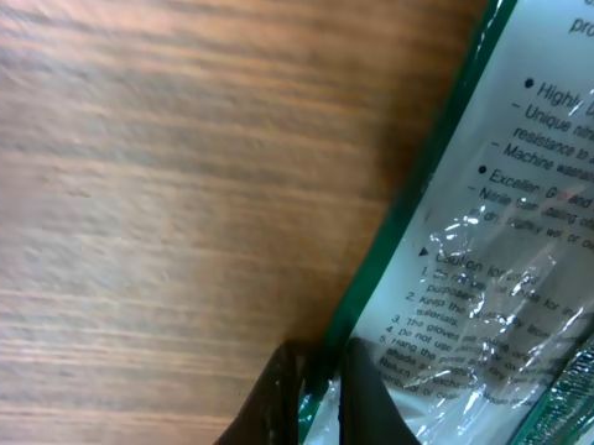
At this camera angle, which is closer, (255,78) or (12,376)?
(255,78)

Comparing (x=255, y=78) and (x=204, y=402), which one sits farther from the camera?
(x=204, y=402)

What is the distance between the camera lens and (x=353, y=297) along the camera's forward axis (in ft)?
0.290

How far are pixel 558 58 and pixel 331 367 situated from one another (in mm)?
78

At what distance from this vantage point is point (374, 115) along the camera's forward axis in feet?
0.245

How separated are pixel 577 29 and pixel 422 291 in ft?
0.178

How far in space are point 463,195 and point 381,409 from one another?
42mm

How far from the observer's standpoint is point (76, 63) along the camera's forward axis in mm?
71

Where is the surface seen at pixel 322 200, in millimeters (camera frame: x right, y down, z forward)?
(5, -4, 82)

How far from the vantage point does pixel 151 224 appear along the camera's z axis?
3.30 inches

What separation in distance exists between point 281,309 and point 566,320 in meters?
0.063

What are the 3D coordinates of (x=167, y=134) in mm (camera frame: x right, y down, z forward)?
(-24, -17, 76)

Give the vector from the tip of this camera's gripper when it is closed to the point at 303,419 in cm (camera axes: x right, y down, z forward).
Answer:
(-0.3, 1.6, 0.6)

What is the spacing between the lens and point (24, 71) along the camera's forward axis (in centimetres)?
7.2

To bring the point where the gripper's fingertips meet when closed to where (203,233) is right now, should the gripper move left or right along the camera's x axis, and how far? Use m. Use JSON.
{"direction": "left", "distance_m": 0.024}

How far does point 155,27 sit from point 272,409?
0.067m

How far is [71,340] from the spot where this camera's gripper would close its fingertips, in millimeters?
57

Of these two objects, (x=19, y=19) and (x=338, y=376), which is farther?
(x=338, y=376)

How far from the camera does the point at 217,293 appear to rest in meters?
0.091

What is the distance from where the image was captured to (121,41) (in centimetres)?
7.0

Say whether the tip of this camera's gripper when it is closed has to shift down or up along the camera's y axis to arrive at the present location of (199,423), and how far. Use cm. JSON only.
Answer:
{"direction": "down", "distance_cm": 1.9}

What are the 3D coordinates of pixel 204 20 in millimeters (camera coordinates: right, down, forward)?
(-16, -34, 69)

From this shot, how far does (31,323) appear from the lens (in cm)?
9.3

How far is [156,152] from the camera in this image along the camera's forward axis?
0.255 ft

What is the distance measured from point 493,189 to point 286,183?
40mm
